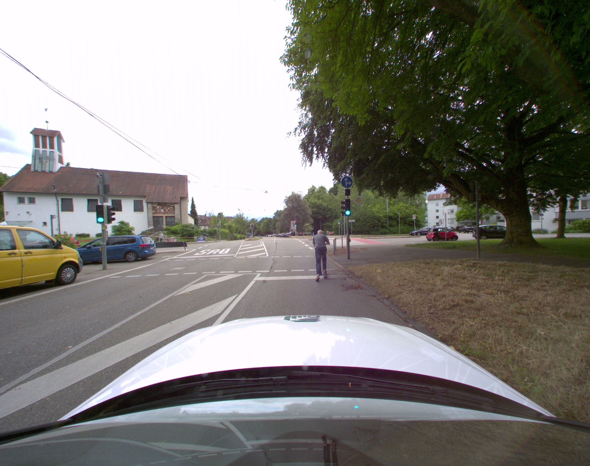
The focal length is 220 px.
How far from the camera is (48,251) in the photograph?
6.78m

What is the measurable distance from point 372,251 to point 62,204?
50351mm

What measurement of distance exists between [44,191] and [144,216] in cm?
1372

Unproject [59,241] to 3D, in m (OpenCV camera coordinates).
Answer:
(-7.77, 0.31, 7.15)

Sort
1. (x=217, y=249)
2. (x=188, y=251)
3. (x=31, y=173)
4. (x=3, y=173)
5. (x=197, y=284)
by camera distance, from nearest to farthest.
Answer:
(x=197, y=284) → (x=188, y=251) → (x=217, y=249) → (x=31, y=173) → (x=3, y=173)

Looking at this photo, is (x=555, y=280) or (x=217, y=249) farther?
(x=217, y=249)

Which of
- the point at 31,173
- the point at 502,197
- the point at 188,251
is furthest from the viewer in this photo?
the point at 31,173

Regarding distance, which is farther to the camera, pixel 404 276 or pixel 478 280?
pixel 404 276

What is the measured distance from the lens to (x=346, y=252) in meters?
14.6

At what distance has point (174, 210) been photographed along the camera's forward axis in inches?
1659

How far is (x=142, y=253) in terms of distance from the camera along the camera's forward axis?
44.1ft

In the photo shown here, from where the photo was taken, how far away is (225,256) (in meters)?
14.0

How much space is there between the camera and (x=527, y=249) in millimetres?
9851

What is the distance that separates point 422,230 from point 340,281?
36125 mm

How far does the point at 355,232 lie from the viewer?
43.0 metres

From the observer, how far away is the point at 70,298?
559 cm

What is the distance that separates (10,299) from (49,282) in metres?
1.39

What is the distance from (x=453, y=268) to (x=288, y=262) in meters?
6.84

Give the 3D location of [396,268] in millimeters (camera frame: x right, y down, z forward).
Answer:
(2951, 1108, 6714)

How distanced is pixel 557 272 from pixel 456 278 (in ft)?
7.17

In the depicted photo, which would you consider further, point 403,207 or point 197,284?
point 403,207

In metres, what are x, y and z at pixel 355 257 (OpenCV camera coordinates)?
(3.07, 1.37, 12.07)

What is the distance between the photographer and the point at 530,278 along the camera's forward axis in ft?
15.7
